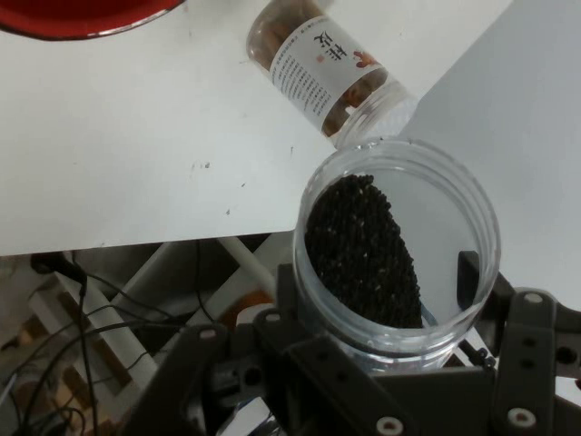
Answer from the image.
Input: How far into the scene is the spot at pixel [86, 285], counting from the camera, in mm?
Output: That's 776 millimetres.
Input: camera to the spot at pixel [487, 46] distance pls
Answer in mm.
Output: That's 940 millimetres.
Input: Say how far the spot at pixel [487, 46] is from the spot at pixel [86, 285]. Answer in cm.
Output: It comes to 74.9 centimetres.
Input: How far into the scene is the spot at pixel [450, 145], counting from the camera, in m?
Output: That's 1.060 metres.
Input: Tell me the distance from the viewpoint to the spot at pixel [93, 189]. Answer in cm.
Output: About 41.1 centimetres from the camera.
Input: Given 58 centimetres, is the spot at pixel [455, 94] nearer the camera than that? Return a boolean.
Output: false
